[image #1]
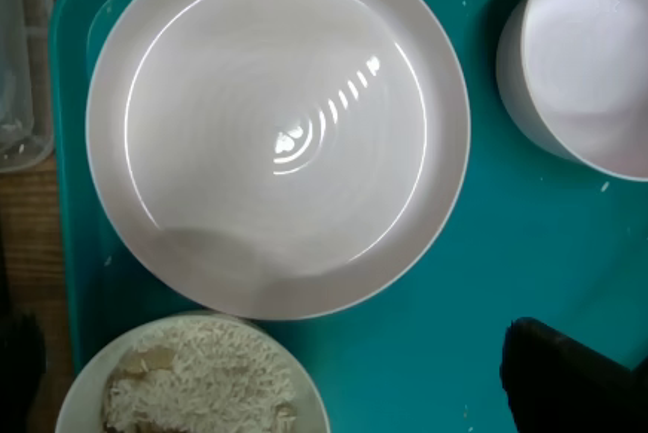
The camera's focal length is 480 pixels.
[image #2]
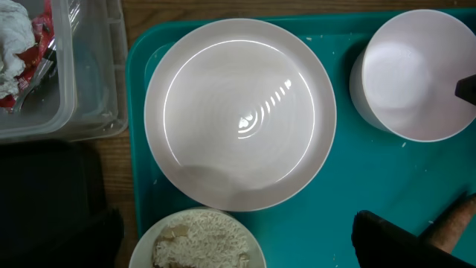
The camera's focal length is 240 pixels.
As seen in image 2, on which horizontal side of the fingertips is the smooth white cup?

right

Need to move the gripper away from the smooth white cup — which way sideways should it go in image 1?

left

